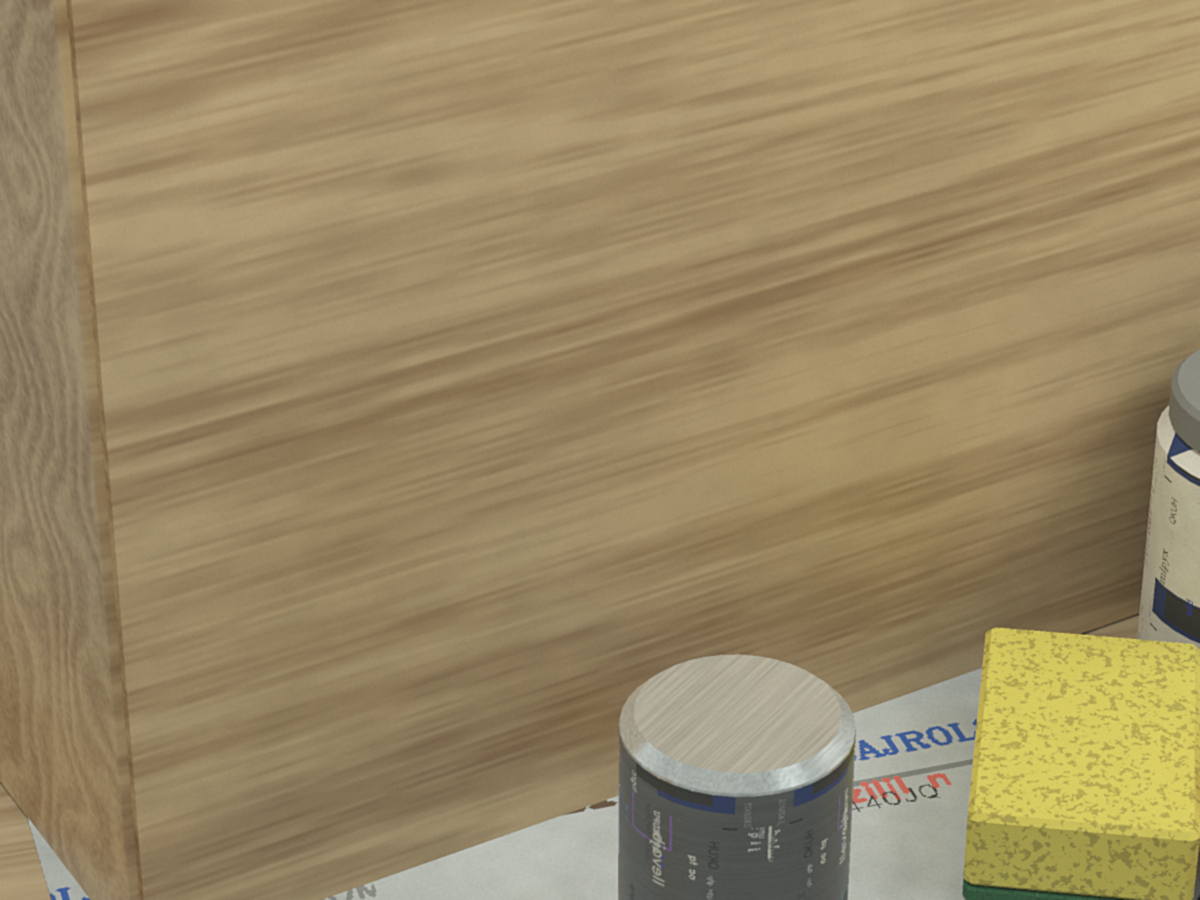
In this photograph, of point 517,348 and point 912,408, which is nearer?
point 517,348

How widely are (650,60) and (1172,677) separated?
28.6 cm

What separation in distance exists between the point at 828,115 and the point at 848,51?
0.02 meters

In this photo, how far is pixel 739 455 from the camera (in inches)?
43.32

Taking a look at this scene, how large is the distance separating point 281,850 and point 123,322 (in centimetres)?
20.0

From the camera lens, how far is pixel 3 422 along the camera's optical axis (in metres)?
1.04

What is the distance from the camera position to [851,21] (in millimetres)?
1045

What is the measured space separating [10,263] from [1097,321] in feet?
1.22

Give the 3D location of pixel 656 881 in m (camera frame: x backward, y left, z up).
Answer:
(-0.966, -0.016, -0.120)

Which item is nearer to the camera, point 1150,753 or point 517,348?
point 517,348

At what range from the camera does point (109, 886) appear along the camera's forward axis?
1.07m

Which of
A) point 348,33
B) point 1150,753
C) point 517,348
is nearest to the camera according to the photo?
point 348,33

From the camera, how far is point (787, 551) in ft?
3.71

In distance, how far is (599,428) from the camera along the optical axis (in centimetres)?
106.5

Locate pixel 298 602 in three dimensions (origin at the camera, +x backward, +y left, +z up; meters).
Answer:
(-1.033, 0.090, -0.045)

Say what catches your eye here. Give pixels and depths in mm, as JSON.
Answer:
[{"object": "sponge", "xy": [1084, 769], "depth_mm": 1095}]

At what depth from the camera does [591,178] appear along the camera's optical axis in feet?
3.35

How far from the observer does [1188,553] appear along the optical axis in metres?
1.15
